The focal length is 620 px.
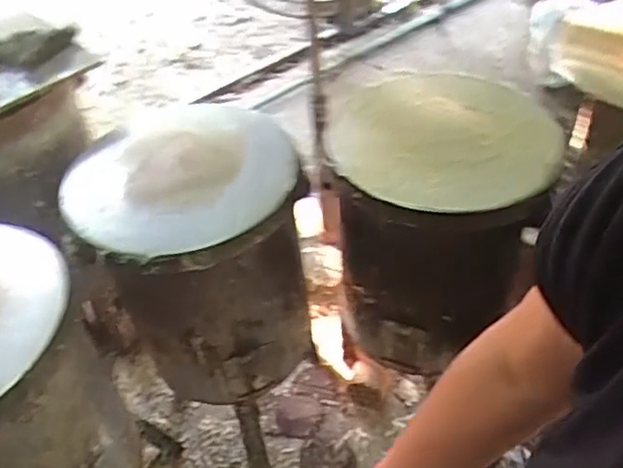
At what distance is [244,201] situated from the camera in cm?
101.8

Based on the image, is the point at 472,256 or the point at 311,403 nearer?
the point at 472,256

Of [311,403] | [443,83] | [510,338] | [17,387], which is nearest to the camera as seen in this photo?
[510,338]

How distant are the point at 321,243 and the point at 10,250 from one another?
3.925 feet

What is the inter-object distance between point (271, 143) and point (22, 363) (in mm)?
578

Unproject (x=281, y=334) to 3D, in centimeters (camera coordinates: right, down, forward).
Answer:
(-6.1, 20.6, 127.1)

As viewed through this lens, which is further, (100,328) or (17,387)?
(100,328)

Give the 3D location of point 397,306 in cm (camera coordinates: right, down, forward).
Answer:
(16.5, 14.0, 119.3)

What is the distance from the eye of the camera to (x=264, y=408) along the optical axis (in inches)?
66.10

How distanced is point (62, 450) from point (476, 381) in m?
0.738

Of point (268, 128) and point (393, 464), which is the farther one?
point (268, 128)

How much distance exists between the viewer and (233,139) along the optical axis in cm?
118.3

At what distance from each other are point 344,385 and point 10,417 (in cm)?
106.6

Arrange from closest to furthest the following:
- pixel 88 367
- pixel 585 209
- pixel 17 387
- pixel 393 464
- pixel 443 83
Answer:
pixel 585 209 → pixel 393 464 → pixel 17 387 → pixel 88 367 → pixel 443 83

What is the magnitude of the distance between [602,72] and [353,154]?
592 millimetres

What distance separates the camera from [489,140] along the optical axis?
1.080 metres

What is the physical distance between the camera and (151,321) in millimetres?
1087

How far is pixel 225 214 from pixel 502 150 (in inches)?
19.03

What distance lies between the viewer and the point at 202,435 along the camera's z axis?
1647mm

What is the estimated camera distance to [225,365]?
1.239 metres

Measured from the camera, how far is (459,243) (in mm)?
1061

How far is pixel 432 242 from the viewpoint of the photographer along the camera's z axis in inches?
41.17

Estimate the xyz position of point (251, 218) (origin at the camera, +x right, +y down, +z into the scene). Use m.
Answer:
(-0.099, -0.025, 1.012)
